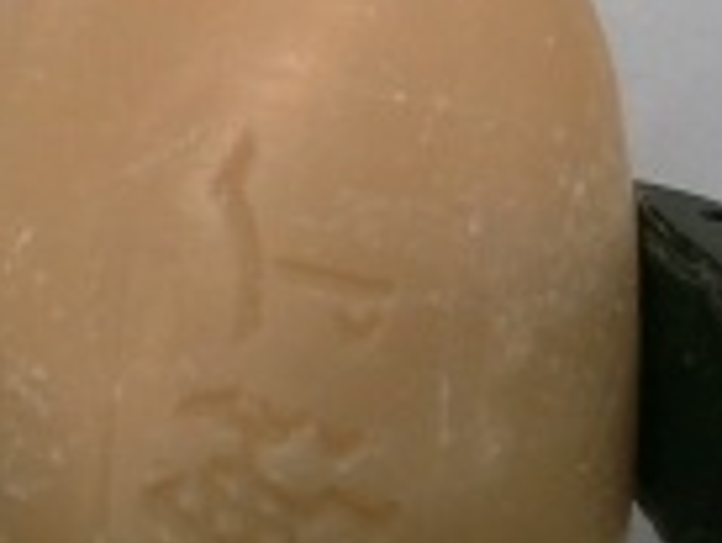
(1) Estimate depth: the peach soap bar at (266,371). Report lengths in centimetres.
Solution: Approx. 7.4 centimetres.
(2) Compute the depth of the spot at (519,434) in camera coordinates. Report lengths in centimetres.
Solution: Approx. 7.9 centimetres.
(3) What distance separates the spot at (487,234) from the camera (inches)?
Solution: Approx. 3.1 inches.
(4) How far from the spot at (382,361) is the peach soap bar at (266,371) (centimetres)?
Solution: Approx. 0.8 centimetres.
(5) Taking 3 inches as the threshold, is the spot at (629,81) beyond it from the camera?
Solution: Yes.
